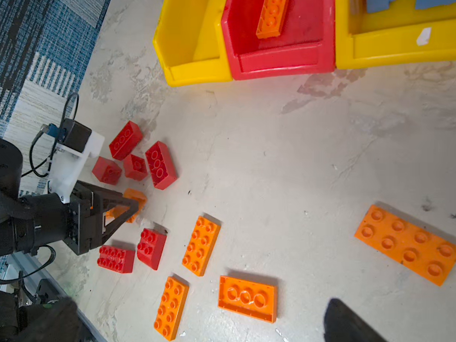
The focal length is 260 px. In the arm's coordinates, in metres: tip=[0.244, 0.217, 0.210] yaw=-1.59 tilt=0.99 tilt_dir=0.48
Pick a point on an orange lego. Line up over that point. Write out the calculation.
Orange lego: at (427, 253)
Going straight down, the gripper lands at: (318, 287)
Error right in the picture ≈ 0.086 m
Error up in the picture ≈ 0.026 m
Picture right, in the arm's axes = (cos(yaw), sin(yaw)) = (cos(-1.59), sin(-1.59)) = (-0.019, -1.000)
Picture up, in the arm's axes = (-sin(yaw), cos(yaw)) = (1.000, -0.019)
Move = error right × picture right + error up × picture up = 0.086 × (-0.019, -1.000) + 0.026 × (1.000, -0.019) = (0.024, -0.086) m
New position = tip + move = (0.244, 0.217) + (0.024, -0.086) = (0.268, 0.131) m
Distance to move = √(0.024² + (-0.086)²) = 0.089 m
Lined up before moving (within 0.02 m)? 0.089 ≥ 0.02, so no
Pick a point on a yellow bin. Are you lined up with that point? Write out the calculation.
Yellow bin: at (188, 41)
Going straight down, the gripper lands at: (318, 287)
Error right in the picture ≈ -0.137 m
Error up in the picture ≈ 0.341 m
Picture right, in the arm's axes = (cos(yaw), sin(yaw)) = (cos(-1.59), sin(-1.59)) = (-0.019, -1.000)
Picture up, in the arm's axes = (-sin(yaw), cos(yaw)) = (1.000, -0.019)
Move = error right × picture right + error up × picture up = -0.137 × (-0.019, -1.000) + 0.341 × (1.000, -0.019) = (0.344, 0.131) m
New position = tip + move = (0.244, 0.217) + (0.344, 0.131) = (0.588, 0.348) m
Distance to move = √(0.344² + 0.131²) = 0.368 m
Lined up (within 0.02 m)? 0.368 ≥ 0.02, so no
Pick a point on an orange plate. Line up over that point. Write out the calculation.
Orange plate: at (246, 297)
Going straight down, the gripper lands at: (318, 287)
Error right in the picture ≈ -0.074 m
Error up in the picture ≈ -0.010 m
Picture right, in the arm's axes = (cos(yaw), sin(yaw)) = (cos(-1.59), sin(-1.59)) = (-0.019, -1.000)
Picture up, in the arm's axes = (-sin(yaw), cos(yaw)) = (1.000, -0.019)
Move = error right × picture right + error up × picture up = -0.074 × (-0.019, -1.000) + (-0.010) × (1.000, -0.019) = (-0.009, 0.074) m
New position = tip + move = (0.244, 0.217) + (-0.009, 0.074) = (0.235, 0.291) m
Distance to move = √((-0.009)² + 0.074²) = 0.075 m
Lined up before moving (within 0.02 m)? 0.075 ≥ 0.02, so no
